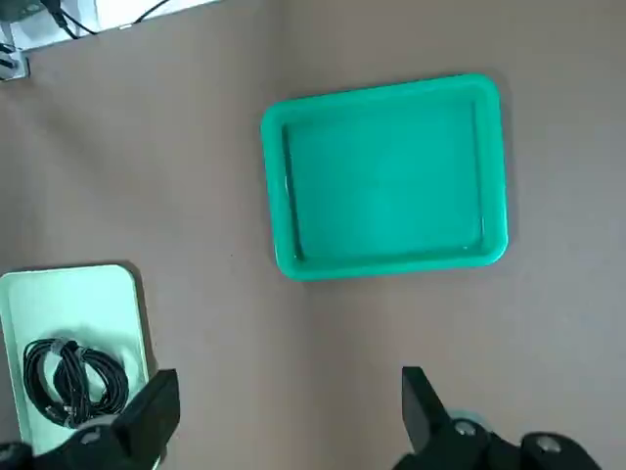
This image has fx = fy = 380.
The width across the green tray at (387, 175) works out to 34.1cm.
